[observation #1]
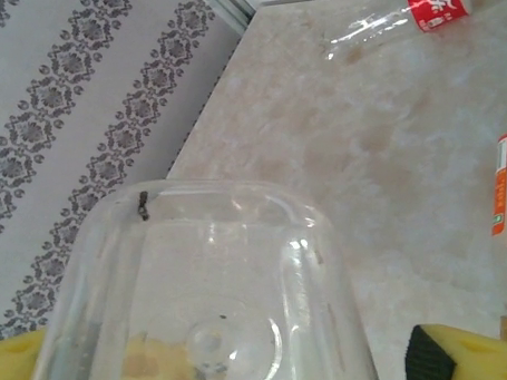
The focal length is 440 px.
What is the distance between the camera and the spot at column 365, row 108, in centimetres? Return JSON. {"answer_cm": 50.0}
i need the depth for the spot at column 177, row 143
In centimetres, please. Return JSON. {"answer_cm": 79.2}
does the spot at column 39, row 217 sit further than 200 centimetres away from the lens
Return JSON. {"answer": false}
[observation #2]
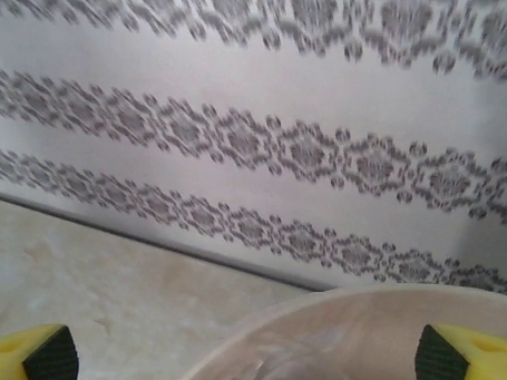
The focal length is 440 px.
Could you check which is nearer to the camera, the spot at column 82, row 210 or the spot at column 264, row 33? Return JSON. {"answer": "spot at column 264, row 33"}
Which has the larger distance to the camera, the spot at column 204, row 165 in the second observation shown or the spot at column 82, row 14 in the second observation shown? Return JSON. {"answer": "spot at column 204, row 165 in the second observation shown"}
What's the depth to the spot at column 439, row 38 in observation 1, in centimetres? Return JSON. {"answer_cm": 47.0}
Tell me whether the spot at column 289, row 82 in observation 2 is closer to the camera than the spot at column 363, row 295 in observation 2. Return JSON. {"answer": false}
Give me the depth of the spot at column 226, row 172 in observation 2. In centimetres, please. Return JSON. {"answer_cm": 44.3}
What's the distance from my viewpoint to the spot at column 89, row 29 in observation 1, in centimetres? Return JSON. {"answer_cm": 65.4}
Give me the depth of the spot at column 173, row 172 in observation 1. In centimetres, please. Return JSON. {"answer_cm": 71.7}
